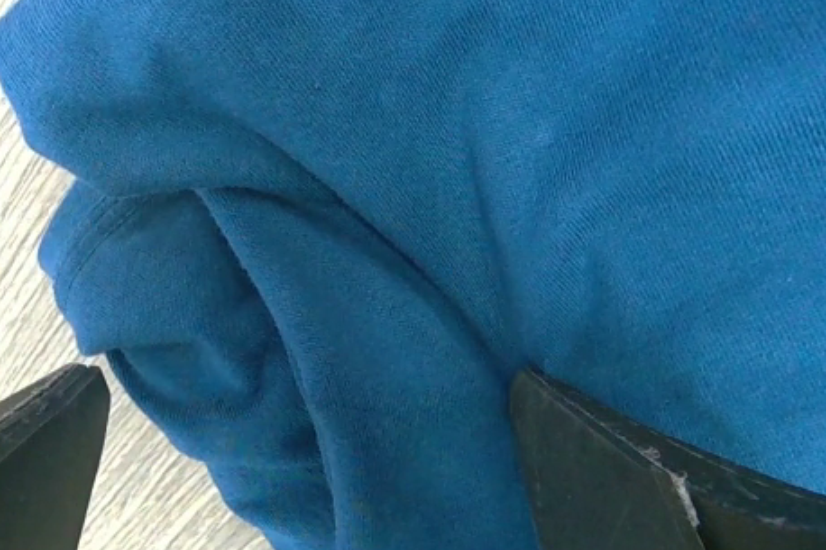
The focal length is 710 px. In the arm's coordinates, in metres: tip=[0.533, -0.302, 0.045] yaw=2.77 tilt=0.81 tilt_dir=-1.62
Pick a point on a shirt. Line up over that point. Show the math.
Shirt: at (556, 130)
Where the gripper would land: (308, 382)
Error right in the image ≈ 0.047 m
Error up in the image ≈ 0.050 m
Image right, in the arm's axes = (cos(yaw), sin(yaw)) = (cos(2.77), sin(2.77)) = (-0.932, 0.363)
Image up, in the arm's axes = (-sin(yaw), cos(yaw)) = (-0.363, -0.932)
Move = error right × image right + error up × image up = 0.047 × (-0.932, 0.363) + 0.050 × (-0.363, -0.932) = (-0.062, -0.030) m
New position = tip + move = (0.533, -0.302) + (-0.062, -0.030) = (0.471, -0.332) m
Distance to move = √((-0.062)² + (-0.030)²) = 0.069 m
Lined up before the move (within 0.02 m)? 0.069 ≥ 0.02, so no
